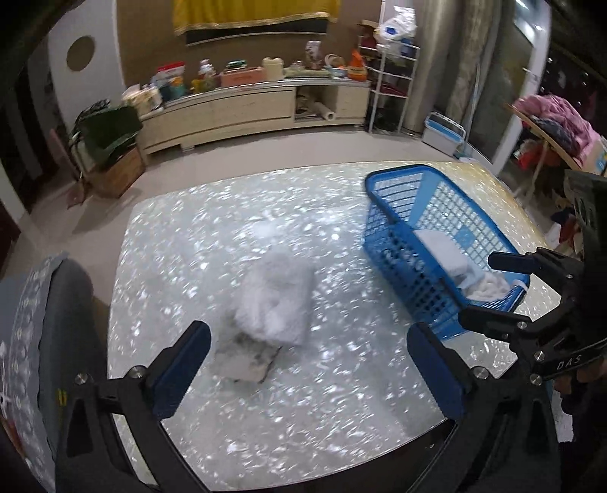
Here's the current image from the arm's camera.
Query: Let me know whether the surface at <451, 197> is farther from the camera than 46 cm.
Result: no
Query: What's the distance from my viewpoint to the surface at <318, 66>?
Result: 123.5 cm
Query: Does the gap between the lens and the surface at <134, 338> exceed 20 cm?
Result: yes
Query: does the surface at <357, 424> sit further than 12 cm away from the lens
Result: yes
Query: Is the surface at <380, 303> farther from the camera than the surface at <201, 130>, or is it the other way around?
Result: the surface at <201, 130>
Query: how far is it the surface at <201, 130> to the surface at <357, 424>
Result: 168.1 cm
